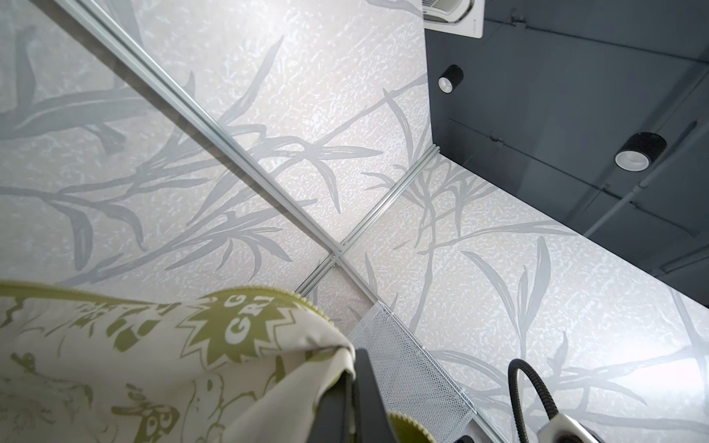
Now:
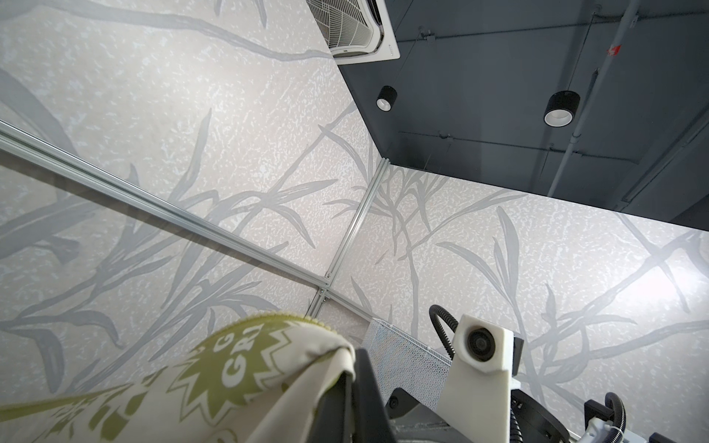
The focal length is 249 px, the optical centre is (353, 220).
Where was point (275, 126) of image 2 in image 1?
[341, 76]
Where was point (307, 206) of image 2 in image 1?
[345, 170]
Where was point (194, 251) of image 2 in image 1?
[229, 181]
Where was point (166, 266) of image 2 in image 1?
[200, 187]
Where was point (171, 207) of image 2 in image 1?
[219, 129]
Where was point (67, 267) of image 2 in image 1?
[111, 159]
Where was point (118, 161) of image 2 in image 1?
[179, 64]
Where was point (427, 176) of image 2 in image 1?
[474, 179]
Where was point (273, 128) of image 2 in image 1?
[338, 78]
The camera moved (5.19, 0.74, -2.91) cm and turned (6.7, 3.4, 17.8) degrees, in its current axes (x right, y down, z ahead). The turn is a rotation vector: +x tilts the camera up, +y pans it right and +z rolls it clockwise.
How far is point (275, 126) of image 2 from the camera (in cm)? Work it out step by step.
Match in image 1: (341, 76)
Lens distortion: small, but non-square pixels can throw off triangulation
Estimated depth ≈ 63.8 cm
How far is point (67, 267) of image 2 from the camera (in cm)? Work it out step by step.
Match in image 1: (111, 159)
Lens distortion: small
Without the rotation = (111, 159) rotated by (-6.7, -3.4, -17.8) degrees = (79, 269)
Disparity in x = 79 - 67 = 12 px
Pixels from centre = 79 - 353 = -274 px
Depth = (focal length × move right - pixels from centre × move ahead) / disparity = (249 × 5.19 - (-274) × (-2.91)) / 12 = (1292.31 - 797.34) / 12 = 494.97 / 12 = 41.2 cm
